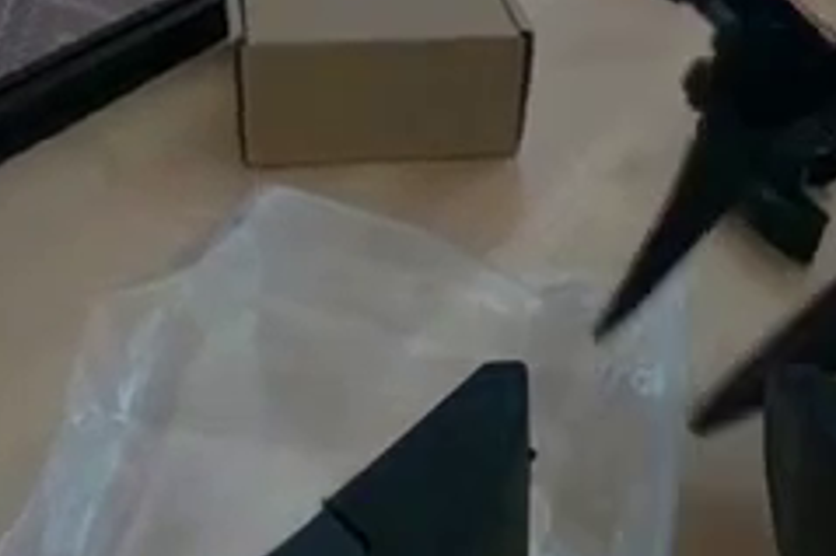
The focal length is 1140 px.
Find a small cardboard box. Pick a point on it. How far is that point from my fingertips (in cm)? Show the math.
Where the fingertips would meet: at (651, 417), depth ≈ 11.0 cm
Small cardboard box: at (372, 43), depth ≈ 39.1 cm
Forward = object depth - fingertip depth = 39.1 - 11.0 = 28.1 cm
Right of the fingertips ≈ -7.0 cm
Down from the fingertips ≈ -8.0 cm
Distance = sqrt(forward^2 + right^2 + down^2) = sqrt(28.1^2 + (-7.0)^2 + (-8.0)^2) = 30.0 cm
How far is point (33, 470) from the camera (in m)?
0.29
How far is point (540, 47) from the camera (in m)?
0.51
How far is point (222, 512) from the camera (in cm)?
28.1
